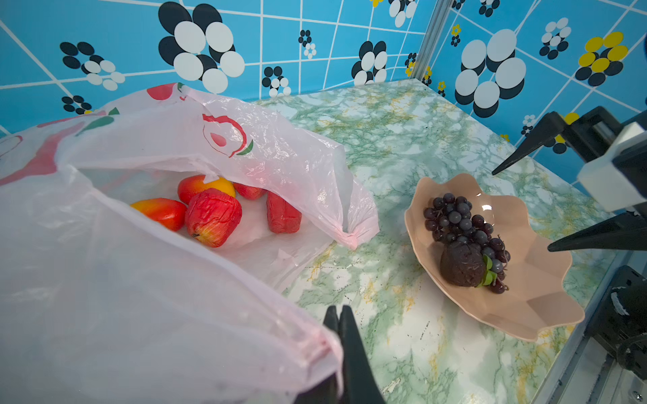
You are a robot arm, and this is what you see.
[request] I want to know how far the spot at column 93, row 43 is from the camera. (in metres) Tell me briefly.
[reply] Roughly 0.406 meters.
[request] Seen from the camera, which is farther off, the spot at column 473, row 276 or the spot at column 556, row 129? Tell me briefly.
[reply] The spot at column 473, row 276 is more distant.
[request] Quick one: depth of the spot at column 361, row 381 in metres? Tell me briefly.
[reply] The spot at column 361, row 381 sits about 0.059 meters away.
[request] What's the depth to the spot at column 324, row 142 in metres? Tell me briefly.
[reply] About 0.290 meters from the camera.
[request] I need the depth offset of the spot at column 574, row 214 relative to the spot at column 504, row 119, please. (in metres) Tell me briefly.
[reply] That's about -0.206 meters.
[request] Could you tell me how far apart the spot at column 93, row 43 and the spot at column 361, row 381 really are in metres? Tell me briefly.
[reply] They're about 0.634 meters apart.
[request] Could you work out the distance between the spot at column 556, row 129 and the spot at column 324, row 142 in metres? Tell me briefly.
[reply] They're about 0.242 meters apart.
